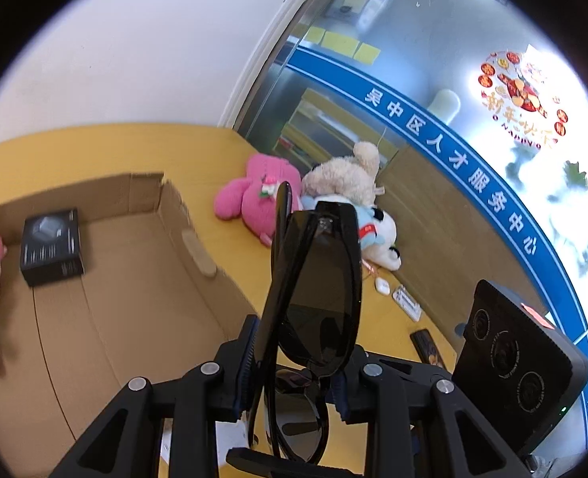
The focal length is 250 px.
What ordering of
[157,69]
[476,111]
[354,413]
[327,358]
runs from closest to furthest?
[354,413], [327,358], [476,111], [157,69]

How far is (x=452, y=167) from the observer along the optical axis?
21.67 inches

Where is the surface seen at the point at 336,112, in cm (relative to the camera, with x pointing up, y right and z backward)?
(42.6, 14.2, -73.6)

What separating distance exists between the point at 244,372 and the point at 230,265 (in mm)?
361

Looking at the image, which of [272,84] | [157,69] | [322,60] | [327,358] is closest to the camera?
[327,358]

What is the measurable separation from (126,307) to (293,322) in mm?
289

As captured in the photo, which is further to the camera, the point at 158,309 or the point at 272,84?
the point at 272,84

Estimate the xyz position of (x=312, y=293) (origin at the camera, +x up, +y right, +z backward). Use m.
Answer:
(-0.018, 0.006, -0.081)

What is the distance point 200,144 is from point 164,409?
2.583 ft

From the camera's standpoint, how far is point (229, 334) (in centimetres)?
31.6

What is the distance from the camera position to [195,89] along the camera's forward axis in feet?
2.283

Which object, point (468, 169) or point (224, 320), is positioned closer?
point (224, 320)

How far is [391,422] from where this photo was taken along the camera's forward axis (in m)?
0.048

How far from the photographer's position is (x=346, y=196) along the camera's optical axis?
1.978 feet

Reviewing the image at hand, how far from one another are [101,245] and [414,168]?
75.4cm

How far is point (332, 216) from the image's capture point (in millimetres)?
74

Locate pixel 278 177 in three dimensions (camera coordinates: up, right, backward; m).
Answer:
(0.145, -0.037, -0.566)

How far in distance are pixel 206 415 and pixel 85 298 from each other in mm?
311

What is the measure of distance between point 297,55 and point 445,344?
1128mm

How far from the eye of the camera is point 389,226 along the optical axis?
1.947 ft

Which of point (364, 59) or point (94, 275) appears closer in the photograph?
point (94, 275)

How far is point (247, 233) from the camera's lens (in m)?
0.509

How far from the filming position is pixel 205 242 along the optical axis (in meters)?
0.433
